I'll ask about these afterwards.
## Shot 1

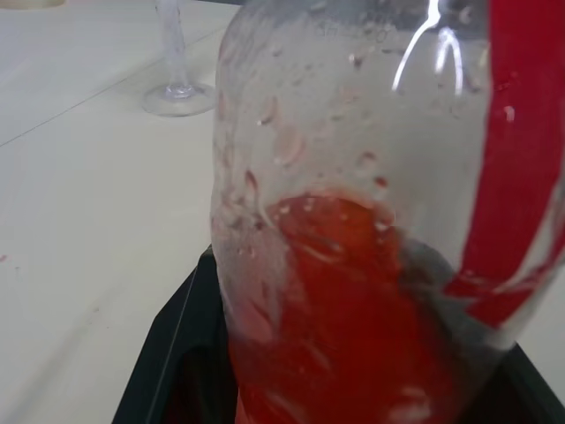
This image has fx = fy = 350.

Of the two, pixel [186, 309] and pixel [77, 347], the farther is pixel [77, 347].
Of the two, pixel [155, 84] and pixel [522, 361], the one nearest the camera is pixel [522, 361].
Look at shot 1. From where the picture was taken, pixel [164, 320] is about 6.5 cm away.
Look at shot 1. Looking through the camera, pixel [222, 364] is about 6.3 cm away.
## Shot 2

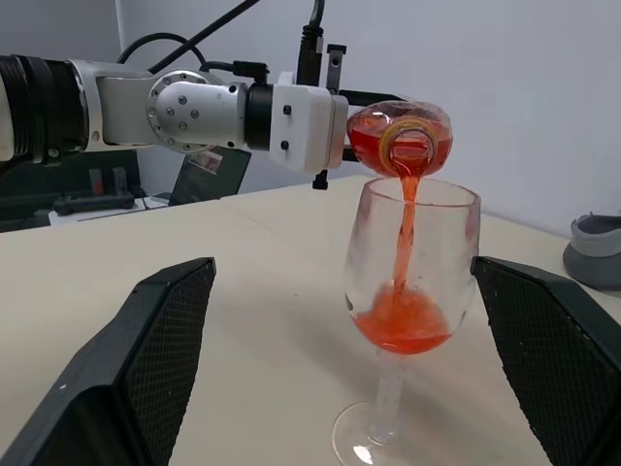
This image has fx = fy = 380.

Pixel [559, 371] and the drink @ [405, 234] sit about 11.4 cm from each other.
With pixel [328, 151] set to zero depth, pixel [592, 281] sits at 22.4 cm.
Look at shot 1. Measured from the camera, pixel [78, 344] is 14.2 cm away.
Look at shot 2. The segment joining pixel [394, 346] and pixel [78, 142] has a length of 23.7 cm.
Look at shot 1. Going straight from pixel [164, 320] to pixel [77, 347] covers 10.3 cm.
